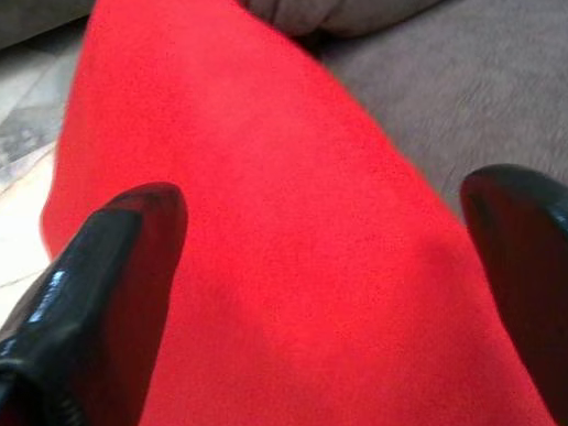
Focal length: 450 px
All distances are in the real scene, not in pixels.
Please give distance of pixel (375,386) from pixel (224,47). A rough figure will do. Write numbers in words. one hundred fifty-three millimetres
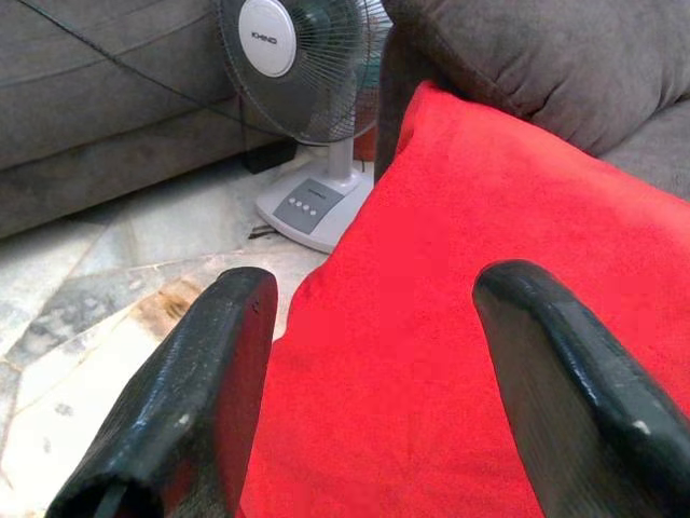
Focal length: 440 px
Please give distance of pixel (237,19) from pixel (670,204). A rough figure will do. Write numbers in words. five hundred seventy-two millimetres
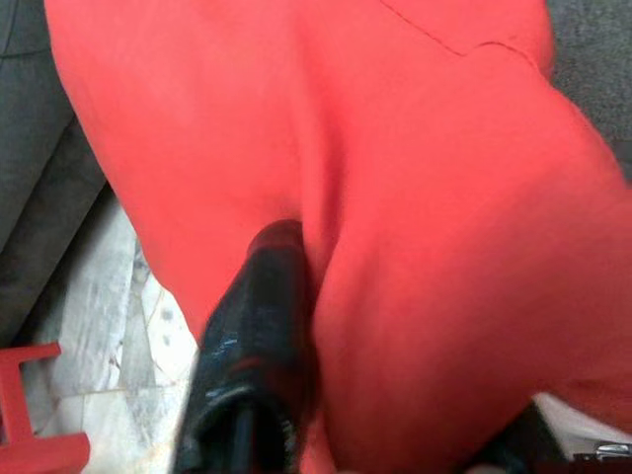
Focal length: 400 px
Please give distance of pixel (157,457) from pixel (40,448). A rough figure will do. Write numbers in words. two hundred seventy-seven millimetres
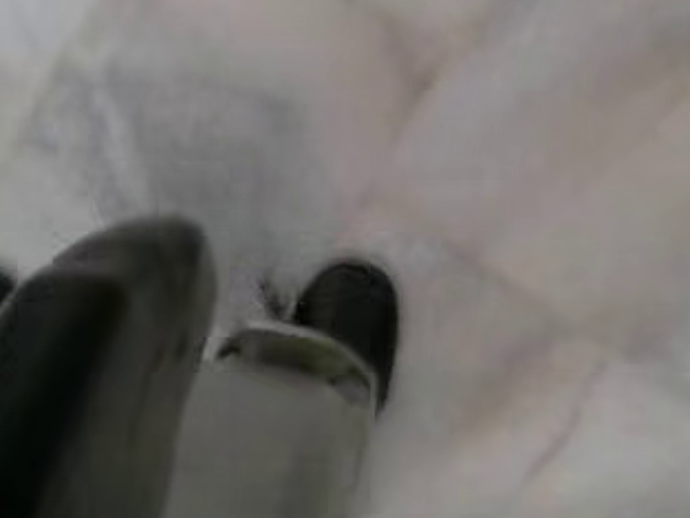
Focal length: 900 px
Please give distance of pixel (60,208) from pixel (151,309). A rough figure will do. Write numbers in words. six hundred eighteen millimetres
